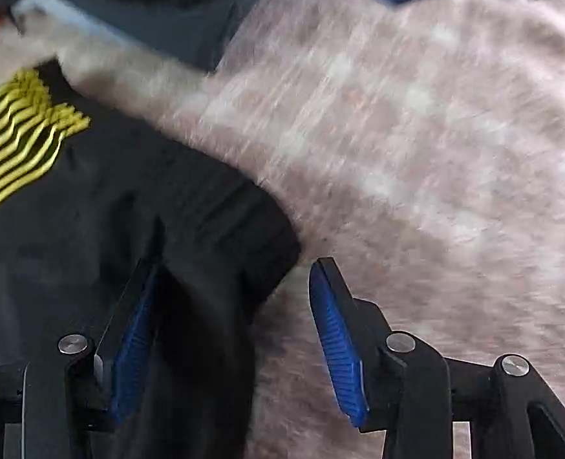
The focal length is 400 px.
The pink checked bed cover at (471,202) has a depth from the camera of 14.5 centimetres.
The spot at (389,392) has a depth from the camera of 7.4 centimetres.
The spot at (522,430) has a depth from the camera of 5.7 centimetres.
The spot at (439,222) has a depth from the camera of 14.4 centimetres.
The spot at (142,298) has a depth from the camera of 9.5 centimetres.
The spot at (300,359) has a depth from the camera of 13.1 centimetres.
